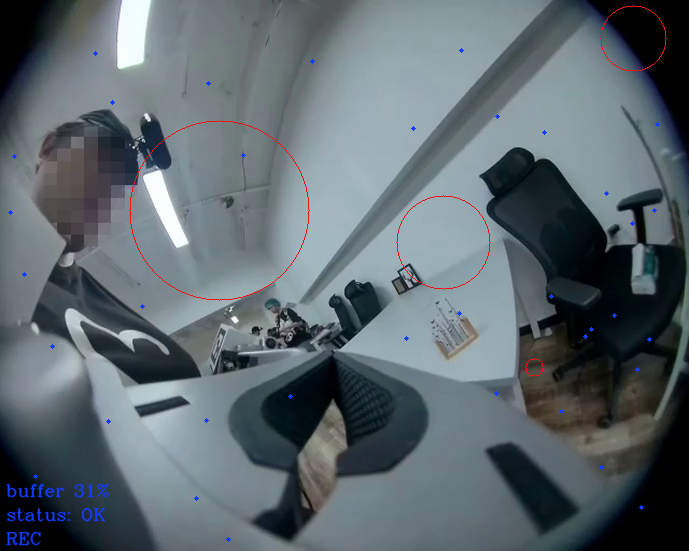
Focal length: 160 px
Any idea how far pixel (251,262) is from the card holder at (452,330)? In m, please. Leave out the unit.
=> 3.56
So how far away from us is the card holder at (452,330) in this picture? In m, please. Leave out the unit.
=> 0.35
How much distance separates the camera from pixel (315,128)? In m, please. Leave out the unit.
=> 1.20
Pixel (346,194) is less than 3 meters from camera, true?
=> yep
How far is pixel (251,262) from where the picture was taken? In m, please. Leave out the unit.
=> 3.18
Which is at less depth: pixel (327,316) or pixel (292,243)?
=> pixel (292,243)
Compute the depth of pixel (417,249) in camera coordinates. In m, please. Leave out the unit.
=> 1.21
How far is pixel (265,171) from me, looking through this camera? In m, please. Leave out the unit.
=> 1.94
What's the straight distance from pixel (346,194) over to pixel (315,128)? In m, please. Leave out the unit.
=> 0.72
